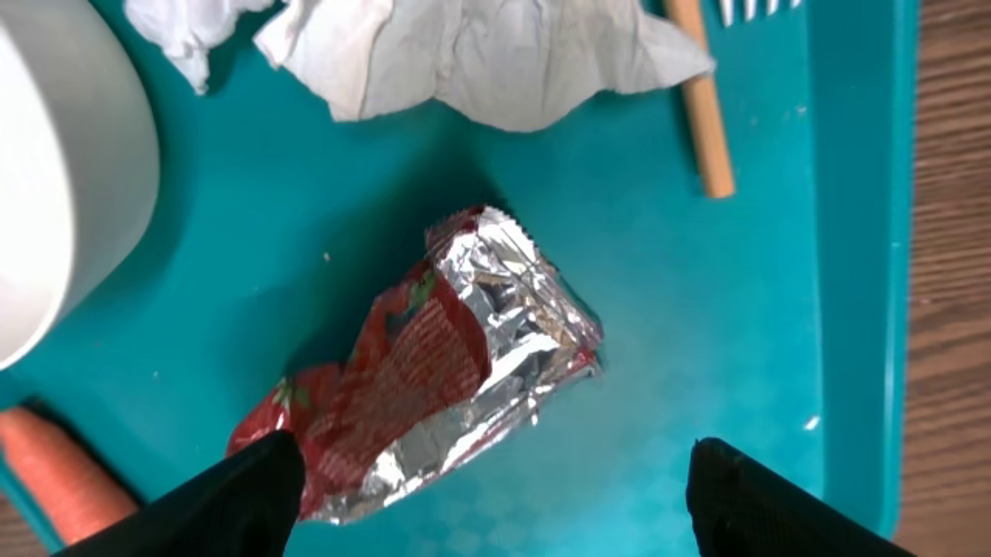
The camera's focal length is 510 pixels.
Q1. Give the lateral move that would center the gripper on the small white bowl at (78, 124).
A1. 8.6 cm left, more or less.

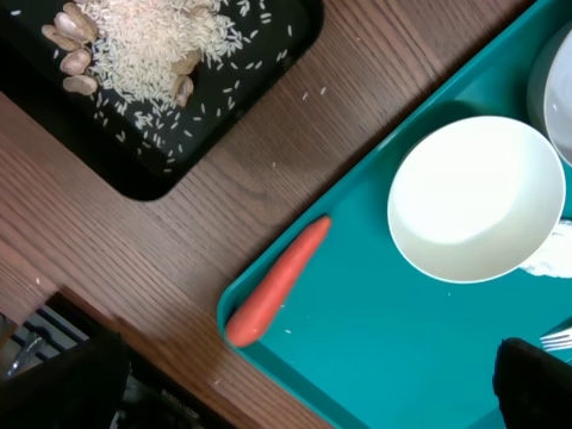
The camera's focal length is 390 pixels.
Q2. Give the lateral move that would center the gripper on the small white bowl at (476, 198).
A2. 12.7 cm right, more or less.

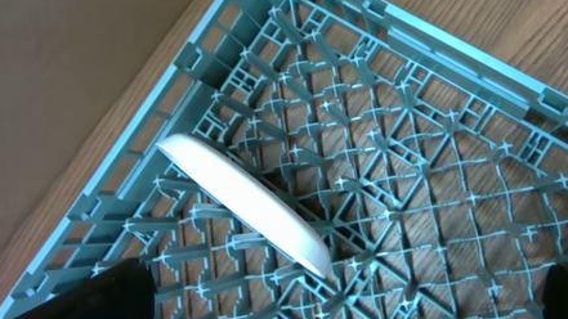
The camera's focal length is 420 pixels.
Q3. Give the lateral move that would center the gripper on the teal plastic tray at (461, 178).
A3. 11.7 cm right, more or less.

